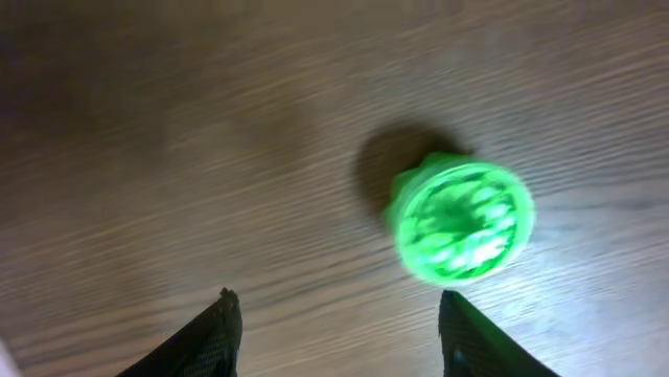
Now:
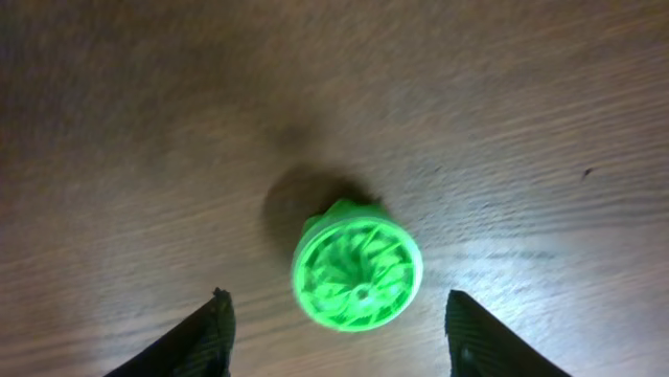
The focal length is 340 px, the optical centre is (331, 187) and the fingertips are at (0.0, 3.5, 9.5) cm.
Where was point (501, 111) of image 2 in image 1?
[604, 48]
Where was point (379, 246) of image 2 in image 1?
[490, 193]
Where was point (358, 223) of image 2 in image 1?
[466, 170]
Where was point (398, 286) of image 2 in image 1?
[508, 235]
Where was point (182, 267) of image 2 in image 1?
[272, 230]
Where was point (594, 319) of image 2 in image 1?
out of view
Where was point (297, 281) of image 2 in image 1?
[400, 234]
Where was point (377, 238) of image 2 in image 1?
[487, 185]
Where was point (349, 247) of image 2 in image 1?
[458, 195]
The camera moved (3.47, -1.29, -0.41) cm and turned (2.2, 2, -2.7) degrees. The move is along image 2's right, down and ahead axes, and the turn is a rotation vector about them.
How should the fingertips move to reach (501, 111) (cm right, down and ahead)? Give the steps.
Match in image 1: (604, 48)
Lens distortion: small
Without the rotation = (604, 48) rotated by (-2.2, -2, 2.7) degrees = (587, 79)
Parallax in x = 587 − 501 = 86 px
Pixels from centre = 587 − 331 = 256 px
Depth = (focal length × move right − pixels from centre × move ahead) / parallax = (340 × 3.47 − 256 × (-0.41)) / 86 = (1179.8 − (-104.96)) / 86 = 1284.76 / 86 = 14.9 cm
Right of the camera = (x − centre x) × depth / focal length = (501 − 331) × 14.9 / 340 = 7.5 cm
Down from the camera = (y − centre y) × depth / focal length = (111 − 187) × 14.9 / 340 = -3.3 cm
From the fingertips = (right, down, depth) − fingertips = (7.5, -3.3, 14.9) − (0.0, 3.5, 9.5) = (7.5, -6.8, 5.4) cm
Between the fingers? no
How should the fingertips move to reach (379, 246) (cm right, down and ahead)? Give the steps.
Match in image 1: (490, 193)
Lens distortion: small
Without the rotation = (490, 193) rotated by (-2.2, -2, 2.7) degrees = (475, 213)
Parallax in x = 475 − 379 = 96 px
Pixels from centre = 475 − 331 = 144 px
Depth = (focal length × move right − pixels from centre × move ahead) / parallax = (340 × 3.47 − 144 × (-0.41)) / 96 = (1179.8 − (-59.04)) / 96 = 1238.84 / 96 = 12.9 cm
Right of the camera = (x − centre x) × depth / focal length = (379 − 331) × 12.9 / 340 = 1.8 cm
Down from the camera = (y − centre y) × depth / focal length = (246 − 187) × 12.9 / 340 = 2.2 cm
From the fingertips = (right, down, depth) − fingertips = (1.8, 2.2, 12.9) − (0.0, 3.5, 9.5) = (1.8, -1.3, 3.4) cm
Between the fingers? no
